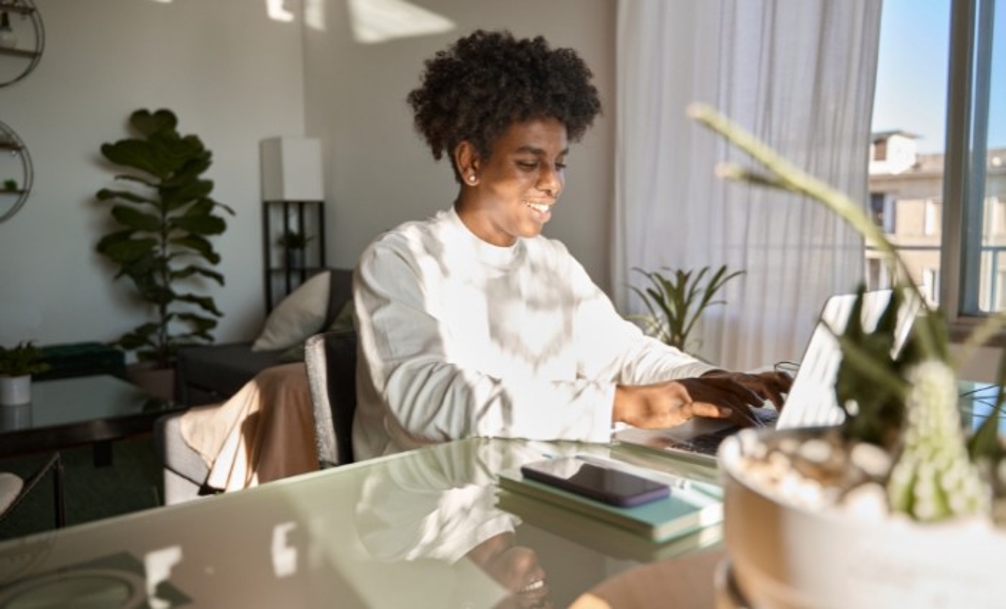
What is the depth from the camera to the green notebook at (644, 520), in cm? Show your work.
Edges: (506, 470), (715, 524)
True size parallel to the image plane ≈ 19.9 cm
Size in pixels = √((715 - 506)² + (524 - 470)²) = 216 px
Focal length ≈ 860 px
Distance from the camera = focal length · true size / size in pixels = 860 · 19.9 / 216 = 79.2 cm
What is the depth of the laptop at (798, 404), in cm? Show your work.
Edges: (682, 454), (918, 305)
True size parallel to the image plane ≈ 30.2 cm
Size in pixels = √((918 - 682)² + (454 - 305)²) = 279 px
Distance from the camera = focal length · true size / size in pixels = 860 · 30.2 / 279 = 93.1 cm
